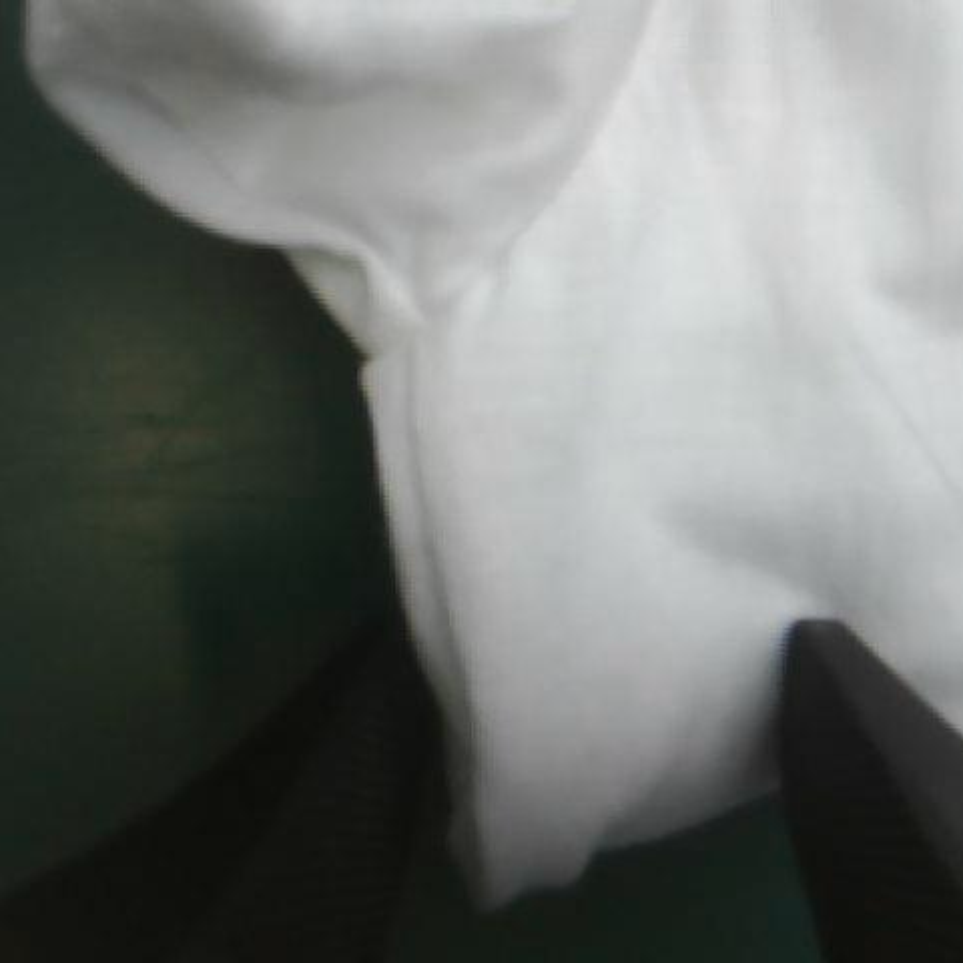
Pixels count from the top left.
left-right and up-down from the gripper's centerline to the sleeve: left by 0.8in, then up by 2.6in
end effector lateral offset to the white cloth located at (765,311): right by 0.7in
Wrist image vertical direction from the gripper axis for the white cloth: up
forward reach from the gripper tips to the white cloth: 0.2in
